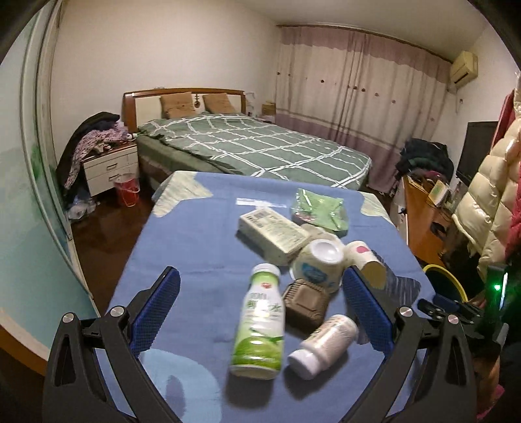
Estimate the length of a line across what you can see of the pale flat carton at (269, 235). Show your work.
Actual span ≈ 8.1 cm
Edges: (257, 248), (287, 218)
Span in the image = √((287 − 257)² + (248 − 218)²) = 42 px
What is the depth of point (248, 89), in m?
2.880
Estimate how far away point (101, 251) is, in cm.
113.6
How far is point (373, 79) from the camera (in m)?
2.107
